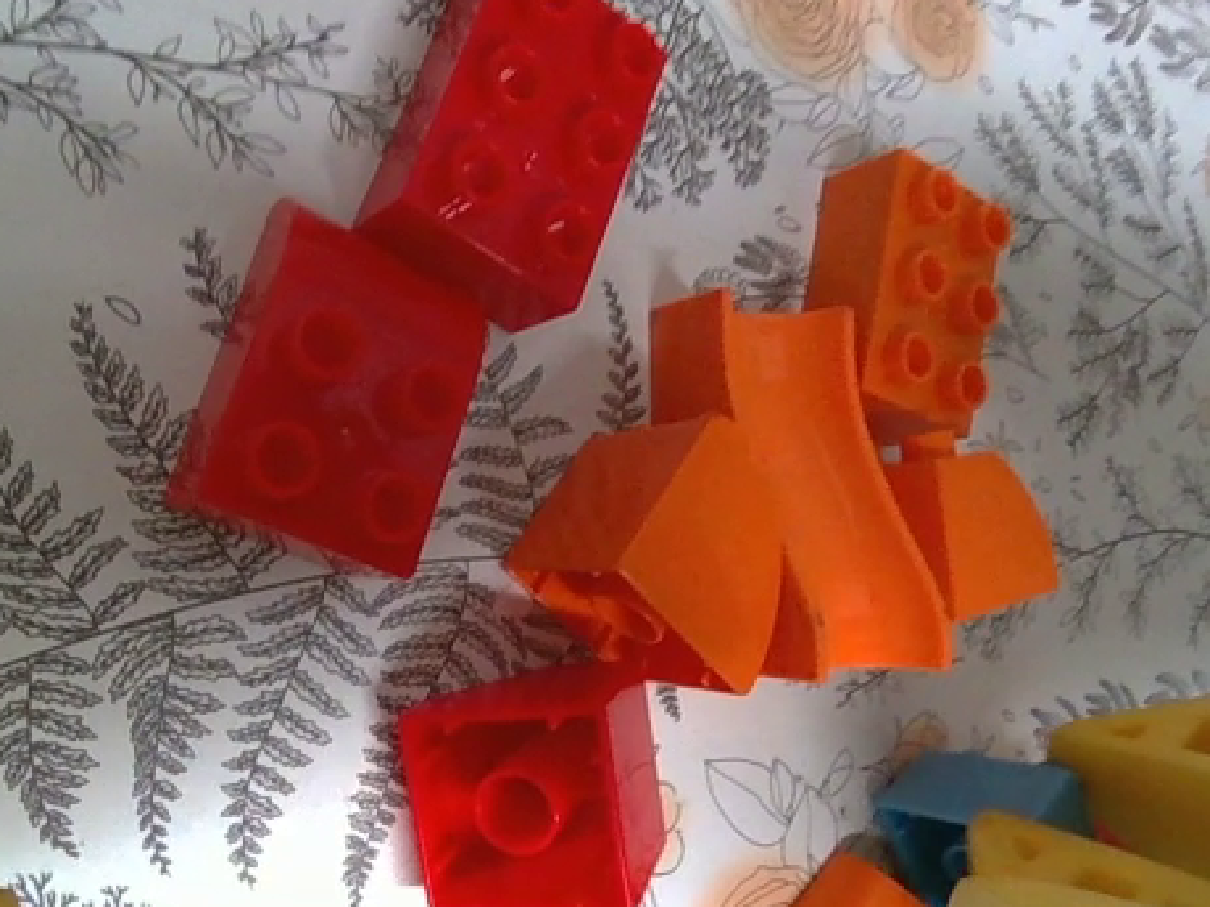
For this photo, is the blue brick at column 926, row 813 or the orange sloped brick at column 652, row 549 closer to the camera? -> the orange sloped brick
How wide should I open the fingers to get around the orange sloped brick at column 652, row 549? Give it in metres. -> 0.040 metres
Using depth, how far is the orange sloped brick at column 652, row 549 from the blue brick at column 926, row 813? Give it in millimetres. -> 98 millimetres
